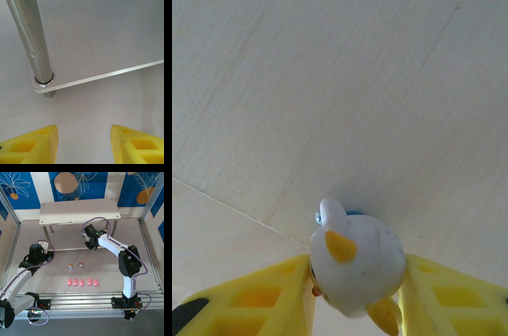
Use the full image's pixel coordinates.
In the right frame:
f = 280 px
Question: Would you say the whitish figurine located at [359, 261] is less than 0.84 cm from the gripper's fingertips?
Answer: No.

